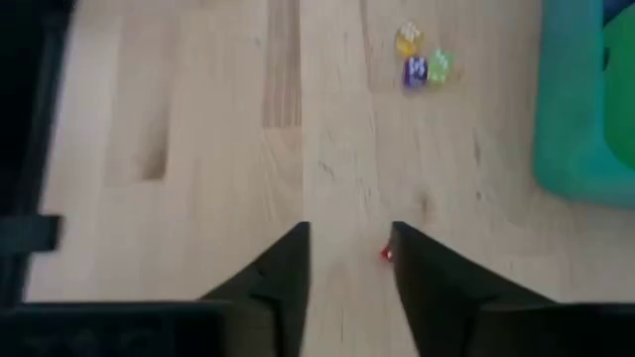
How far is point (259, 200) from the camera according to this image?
204 mm

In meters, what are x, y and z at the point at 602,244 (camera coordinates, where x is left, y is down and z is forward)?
(-0.153, 0.036, 0.171)

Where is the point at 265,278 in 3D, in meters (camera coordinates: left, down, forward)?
(0.011, 0.021, 0.066)

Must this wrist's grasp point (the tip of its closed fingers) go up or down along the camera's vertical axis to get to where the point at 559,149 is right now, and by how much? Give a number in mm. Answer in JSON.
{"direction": "up", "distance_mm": 34}

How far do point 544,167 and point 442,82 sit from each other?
7.7 centimetres

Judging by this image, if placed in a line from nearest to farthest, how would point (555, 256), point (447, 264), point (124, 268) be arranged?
point (447, 264) → point (555, 256) → point (124, 268)

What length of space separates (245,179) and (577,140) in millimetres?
181

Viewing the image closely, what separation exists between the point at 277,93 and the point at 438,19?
121mm

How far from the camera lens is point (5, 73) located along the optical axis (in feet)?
0.78

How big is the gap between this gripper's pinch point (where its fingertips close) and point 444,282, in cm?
4.5

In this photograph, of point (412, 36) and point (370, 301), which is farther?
point (412, 36)

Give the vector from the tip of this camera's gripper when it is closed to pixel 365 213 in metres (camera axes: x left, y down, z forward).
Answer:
(-0.018, 0.003, 0.084)

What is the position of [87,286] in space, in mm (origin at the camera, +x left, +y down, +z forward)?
(151, 70, 207)

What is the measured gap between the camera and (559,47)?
18.1cm

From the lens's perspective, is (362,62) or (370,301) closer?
(370,301)

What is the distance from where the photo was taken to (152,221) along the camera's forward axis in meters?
0.21

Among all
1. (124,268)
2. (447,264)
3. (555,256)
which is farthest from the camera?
(124,268)

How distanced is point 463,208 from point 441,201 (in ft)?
0.04

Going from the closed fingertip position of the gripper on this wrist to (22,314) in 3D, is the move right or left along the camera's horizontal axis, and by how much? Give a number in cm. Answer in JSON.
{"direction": "left", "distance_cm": 4.3}

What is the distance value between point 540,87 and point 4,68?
37.4 cm

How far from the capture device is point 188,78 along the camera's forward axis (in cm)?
23.4

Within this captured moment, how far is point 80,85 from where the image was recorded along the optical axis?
0.25 metres

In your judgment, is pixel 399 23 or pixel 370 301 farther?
pixel 399 23

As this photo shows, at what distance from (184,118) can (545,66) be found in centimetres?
23.6

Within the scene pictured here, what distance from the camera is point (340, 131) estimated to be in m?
0.21

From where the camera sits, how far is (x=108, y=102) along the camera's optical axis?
239 mm

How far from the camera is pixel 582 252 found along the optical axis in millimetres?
171
